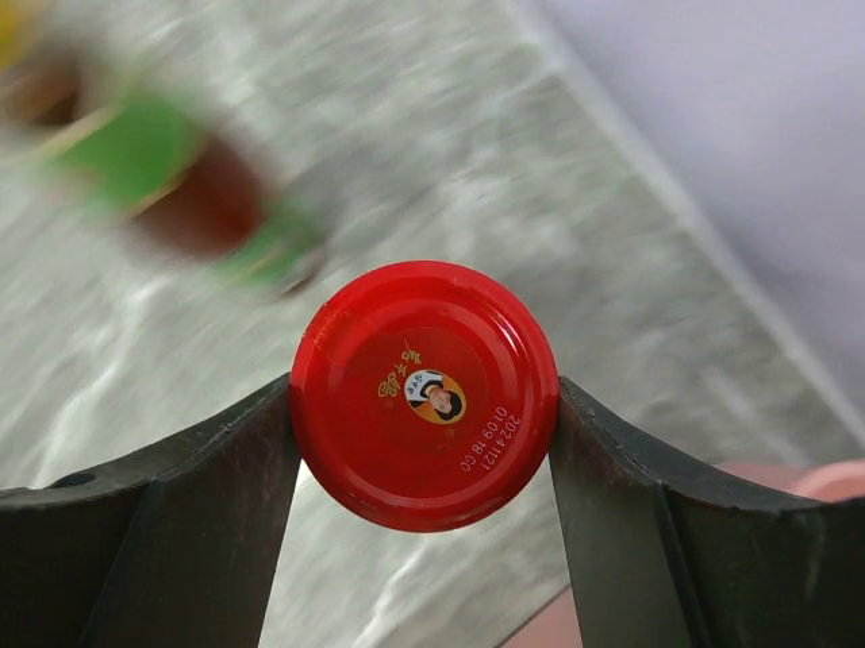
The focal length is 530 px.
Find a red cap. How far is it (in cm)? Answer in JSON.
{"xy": [425, 377], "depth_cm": 12.8}
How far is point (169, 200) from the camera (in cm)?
14.8
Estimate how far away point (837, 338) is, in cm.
25.9
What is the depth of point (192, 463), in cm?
8.4
